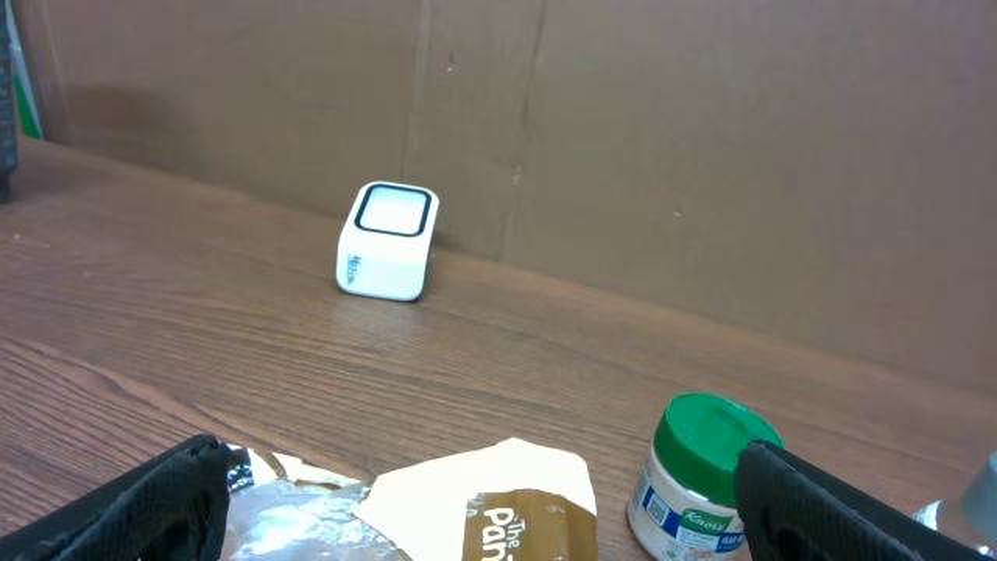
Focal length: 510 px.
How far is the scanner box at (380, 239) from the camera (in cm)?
51.0
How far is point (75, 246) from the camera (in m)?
0.519
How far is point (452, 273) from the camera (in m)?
0.603
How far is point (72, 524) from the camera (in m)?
0.062
